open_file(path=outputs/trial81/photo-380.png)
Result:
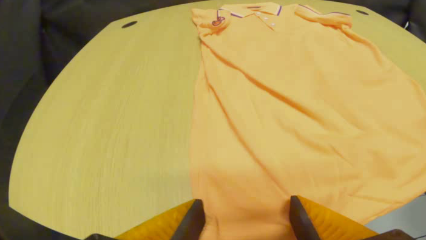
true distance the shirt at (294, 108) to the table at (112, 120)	239 millimeters
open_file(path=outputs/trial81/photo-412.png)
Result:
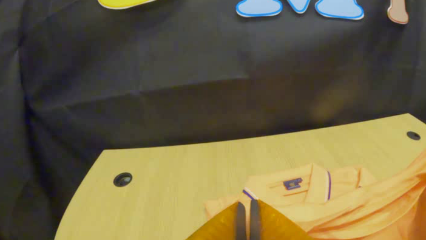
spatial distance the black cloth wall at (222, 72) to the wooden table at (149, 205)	395 millimeters
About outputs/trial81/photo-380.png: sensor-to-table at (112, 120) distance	245 millimeters
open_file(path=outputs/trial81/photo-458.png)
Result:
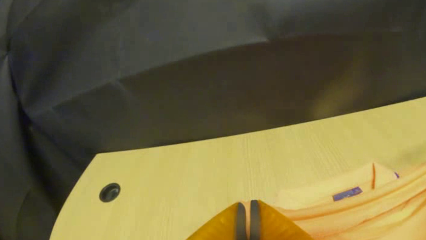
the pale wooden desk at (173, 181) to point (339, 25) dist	414 millimeters
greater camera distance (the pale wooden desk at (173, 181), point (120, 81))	Point (120, 81)
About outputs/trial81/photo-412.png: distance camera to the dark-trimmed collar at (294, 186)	342 millimeters
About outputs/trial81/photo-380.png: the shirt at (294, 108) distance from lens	212 millimeters
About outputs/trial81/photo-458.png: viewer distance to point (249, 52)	299 millimeters
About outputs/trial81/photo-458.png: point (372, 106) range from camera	321 millimeters
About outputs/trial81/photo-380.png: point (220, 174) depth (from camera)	173 millimeters
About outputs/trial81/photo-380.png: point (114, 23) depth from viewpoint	628 millimeters
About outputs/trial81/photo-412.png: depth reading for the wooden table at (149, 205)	363 millimeters
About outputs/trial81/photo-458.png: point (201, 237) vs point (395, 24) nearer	Point (201, 237)
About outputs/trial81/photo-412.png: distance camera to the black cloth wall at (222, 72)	477 millimeters
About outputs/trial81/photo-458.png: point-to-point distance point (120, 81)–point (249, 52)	259 millimeters
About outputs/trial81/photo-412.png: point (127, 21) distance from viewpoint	423 millimeters
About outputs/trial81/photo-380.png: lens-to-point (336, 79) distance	232 millimeters
